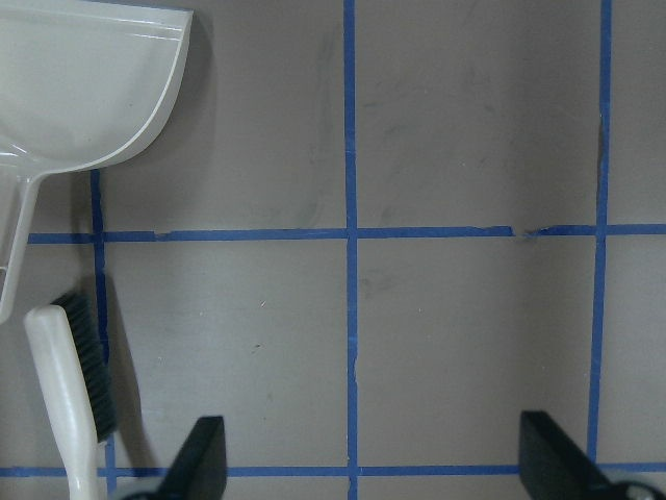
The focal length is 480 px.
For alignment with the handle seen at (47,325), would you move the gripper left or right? left
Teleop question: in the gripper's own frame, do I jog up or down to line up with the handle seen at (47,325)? down
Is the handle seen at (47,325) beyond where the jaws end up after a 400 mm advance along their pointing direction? no
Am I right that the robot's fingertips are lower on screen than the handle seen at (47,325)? yes
